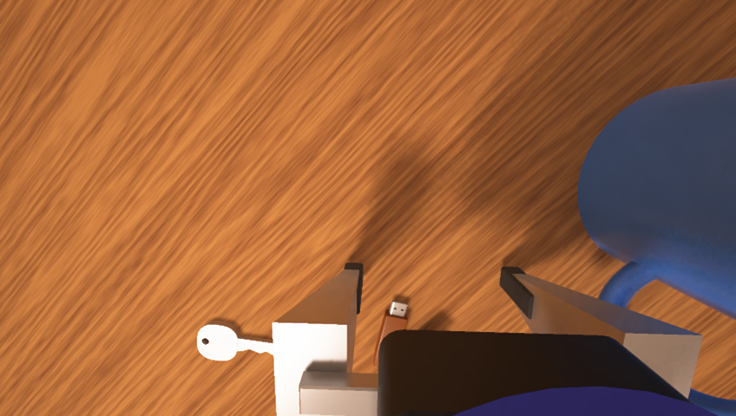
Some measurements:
Distance of the key at pixel [227, 341] from the lens? Reply in plain English.
The key at pixel [227, 341] has a depth from the camera of 165 mm.
Depth to the plug at pixel [391, 323], please. Reply in plain English.
The camera sees the plug at pixel [391, 323] at a depth of 159 mm.
please estimate depth for the spot at [512, 184]
Reply in plain English.
Seen from the camera, the spot at [512, 184] lies at a depth of 150 mm.
Give an estimate of the distance between the plug at pixel [391, 323] and the key at pixel [227, 341]. Reply in plain English.
The distance separating the plug at pixel [391, 323] and the key at pixel [227, 341] is roughly 85 mm.
